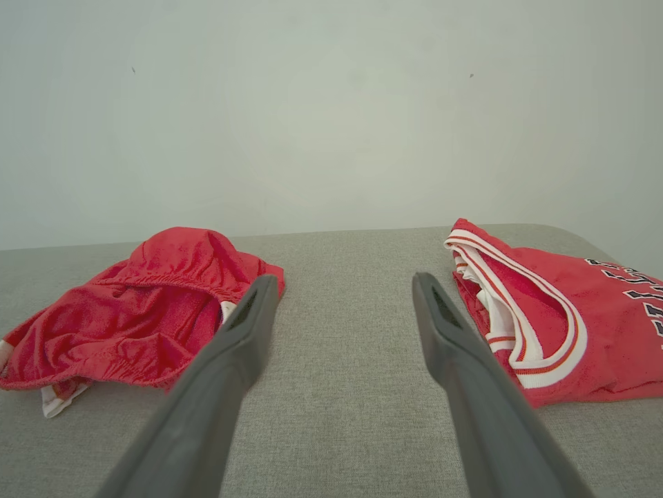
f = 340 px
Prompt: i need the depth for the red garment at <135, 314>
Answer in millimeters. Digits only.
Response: 265

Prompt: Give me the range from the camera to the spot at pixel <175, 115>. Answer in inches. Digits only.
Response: 25.5

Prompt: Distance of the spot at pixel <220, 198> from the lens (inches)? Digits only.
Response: 27.6

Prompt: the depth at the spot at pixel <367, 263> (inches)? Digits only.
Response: 15.5

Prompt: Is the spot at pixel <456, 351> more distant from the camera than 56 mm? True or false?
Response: True.

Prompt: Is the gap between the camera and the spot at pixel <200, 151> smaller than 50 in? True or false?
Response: True.

